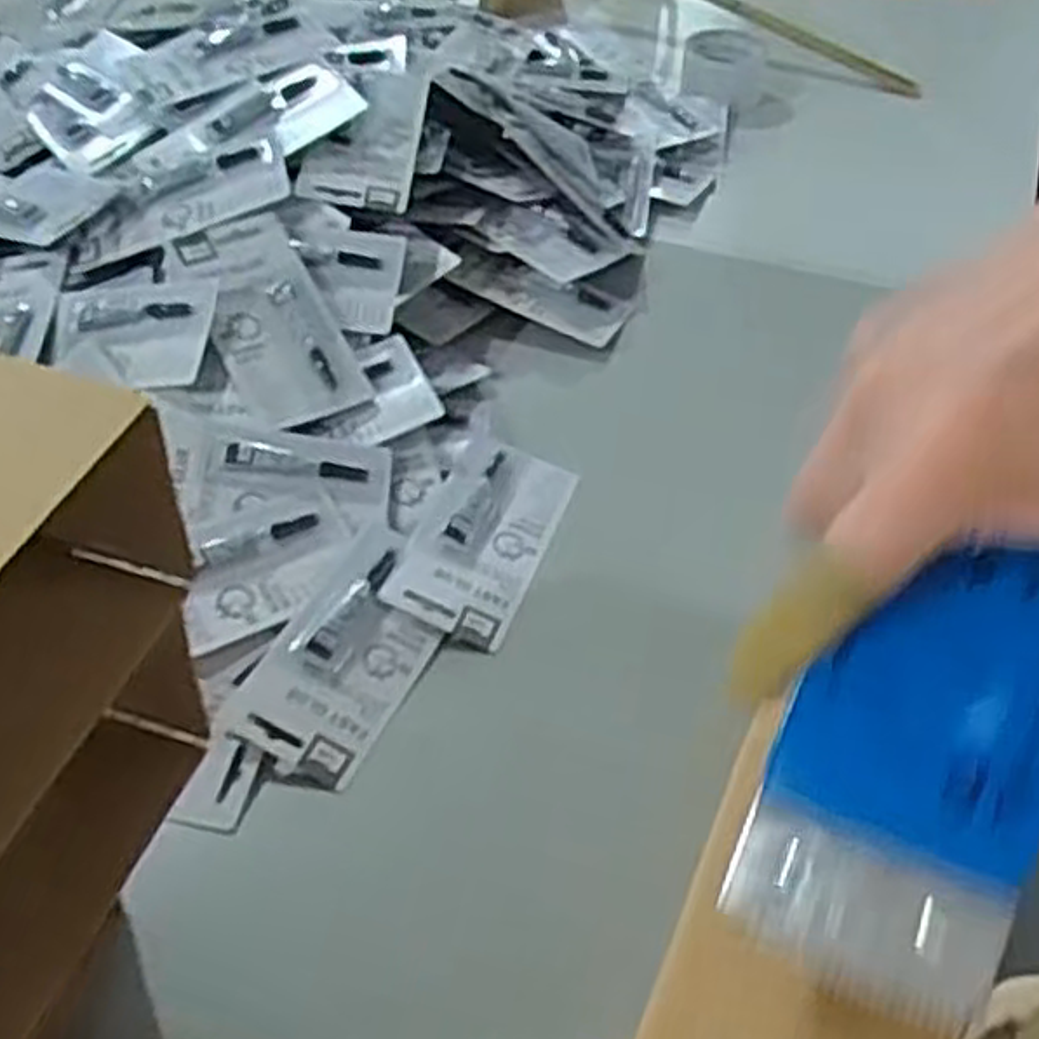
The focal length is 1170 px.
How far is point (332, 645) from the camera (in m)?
0.65
